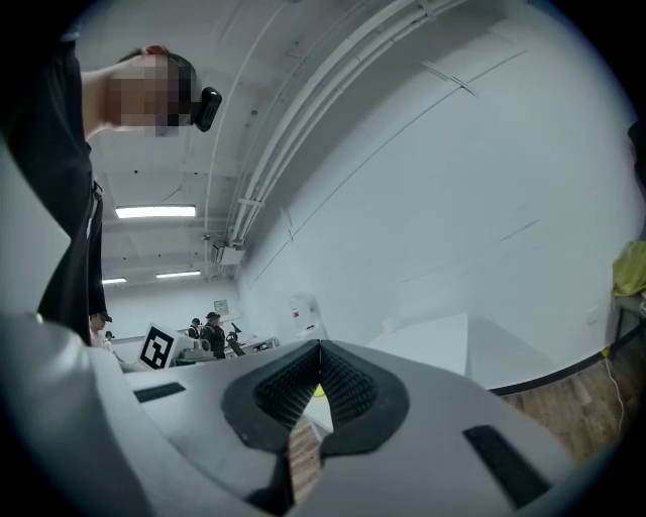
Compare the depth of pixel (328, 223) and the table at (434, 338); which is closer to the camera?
the table at (434, 338)
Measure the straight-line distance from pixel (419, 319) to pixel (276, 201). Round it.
around 2.4m
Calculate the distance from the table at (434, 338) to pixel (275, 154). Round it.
around 2.1m
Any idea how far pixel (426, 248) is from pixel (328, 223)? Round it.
around 0.9m
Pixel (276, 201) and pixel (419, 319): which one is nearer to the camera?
pixel (419, 319)
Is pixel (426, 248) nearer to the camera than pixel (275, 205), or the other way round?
pixel (426, 248)
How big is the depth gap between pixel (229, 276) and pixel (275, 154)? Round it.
around 2.9m
